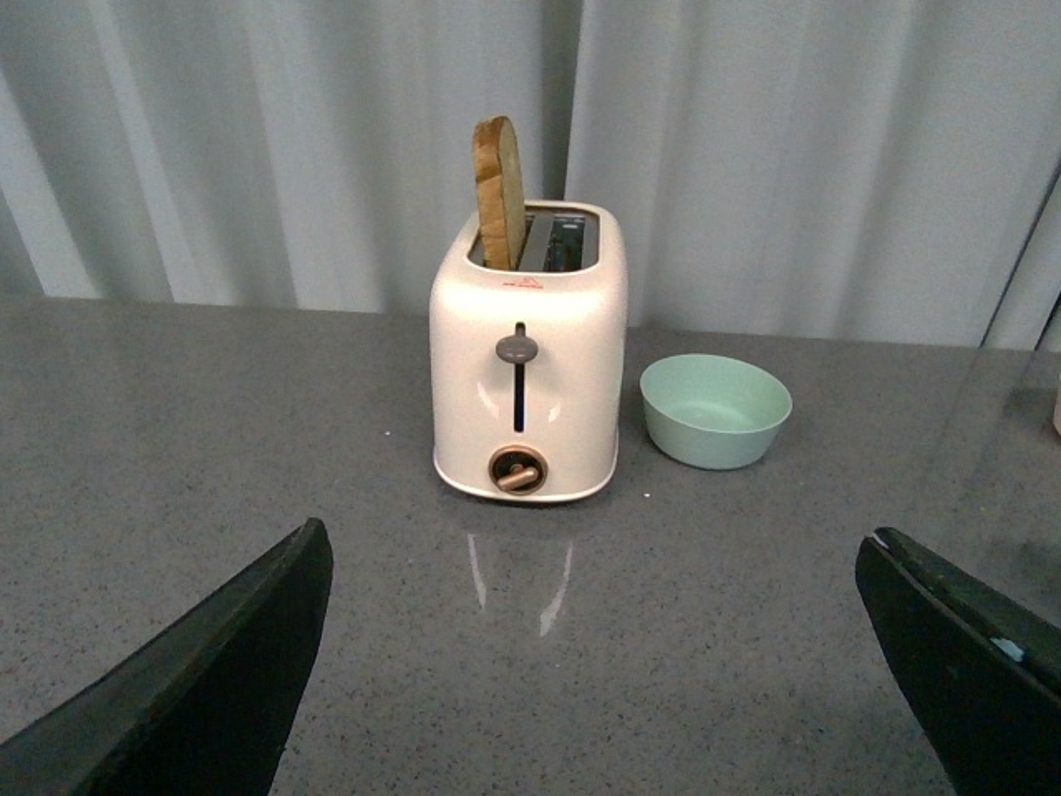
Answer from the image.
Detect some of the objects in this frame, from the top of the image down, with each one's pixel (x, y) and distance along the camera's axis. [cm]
gray curtain: [814, 168]; 64.1 cm
bread slice: [498, 173]; 42.3 cm
cream toaster: [528, 360]; 38.0 cm
mint green bowl: [705, 412]; 58.3 cm

